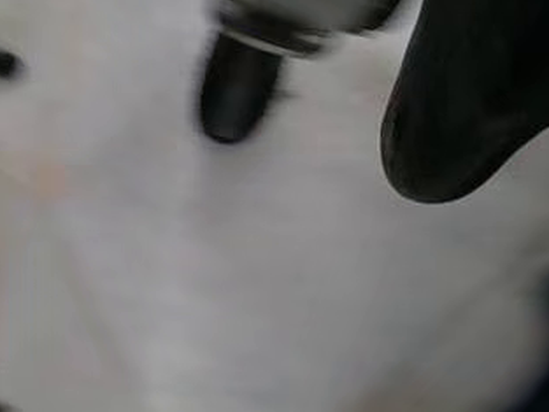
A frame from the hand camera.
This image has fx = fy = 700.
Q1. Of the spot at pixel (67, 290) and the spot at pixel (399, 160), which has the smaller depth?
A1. Pretty sure it's the spot at pixel (399, 160).

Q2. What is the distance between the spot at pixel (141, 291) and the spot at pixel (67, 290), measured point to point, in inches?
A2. 2.5 inches or so.

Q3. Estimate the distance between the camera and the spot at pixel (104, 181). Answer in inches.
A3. Somewhere near 23.8 inches.

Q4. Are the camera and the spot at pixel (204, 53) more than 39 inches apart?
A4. No

